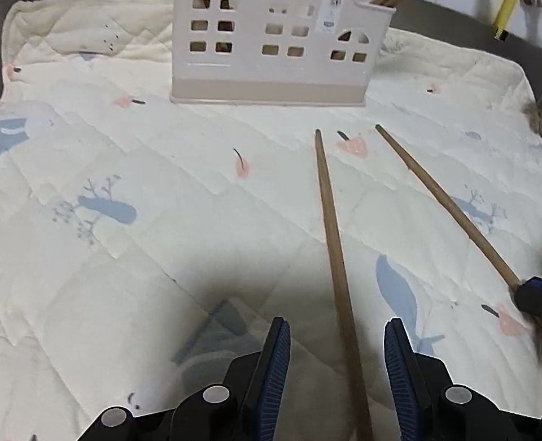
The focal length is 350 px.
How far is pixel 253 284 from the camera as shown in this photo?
17.4 centimetres

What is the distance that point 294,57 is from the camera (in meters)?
0.279

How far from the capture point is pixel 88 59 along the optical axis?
1.016ft

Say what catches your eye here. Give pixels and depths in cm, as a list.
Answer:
- quilted cream cloth (69, 147): 23.6 cm
- cream house-shaped utensil holder (272, 39): 26.5 cm

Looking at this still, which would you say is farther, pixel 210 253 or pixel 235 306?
pixel 210 253

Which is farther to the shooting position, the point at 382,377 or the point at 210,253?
the point at 210,253

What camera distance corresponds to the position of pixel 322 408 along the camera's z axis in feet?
0.422

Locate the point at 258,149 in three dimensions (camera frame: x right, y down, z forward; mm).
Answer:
(-10, -52, 256)

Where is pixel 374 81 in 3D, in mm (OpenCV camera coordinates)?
(118, -169, 381)

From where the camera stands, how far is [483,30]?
38.9 cm

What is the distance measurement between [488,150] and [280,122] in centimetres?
22.0

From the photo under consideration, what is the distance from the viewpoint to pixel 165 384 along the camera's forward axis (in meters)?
0.131

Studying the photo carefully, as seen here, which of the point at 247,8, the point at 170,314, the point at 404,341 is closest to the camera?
the point at 404,341

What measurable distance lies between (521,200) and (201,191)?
0.270 metres

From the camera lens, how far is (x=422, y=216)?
0.220 metres

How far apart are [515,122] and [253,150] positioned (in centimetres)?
38.8

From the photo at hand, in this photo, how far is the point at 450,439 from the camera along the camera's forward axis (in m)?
0.059

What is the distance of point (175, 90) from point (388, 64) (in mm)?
268
